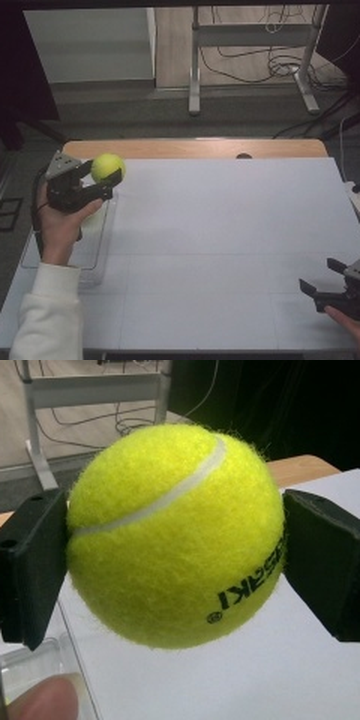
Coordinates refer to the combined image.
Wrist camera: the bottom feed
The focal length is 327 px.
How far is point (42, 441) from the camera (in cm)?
196.6
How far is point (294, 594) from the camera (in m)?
0.356
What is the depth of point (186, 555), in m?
0.068
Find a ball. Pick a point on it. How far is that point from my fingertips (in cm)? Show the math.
Where the fingertips would meet: pixel (167, 526), depth ≈ 10.8 cm
Ball: pixel (174, 534), depth ≈ 6.8 cm
Ahead = object depth - fingertip depth = 6.8 - 10.8 = -4.0 cm
Right of the fingertips ≈ 0.0 cm
Down from the fingertips ≈ 0.4 cm
Distance = √(ahead² + right² + down²) = √((-4.0)² + 0.0² + 0.4²) = 4.0 cm
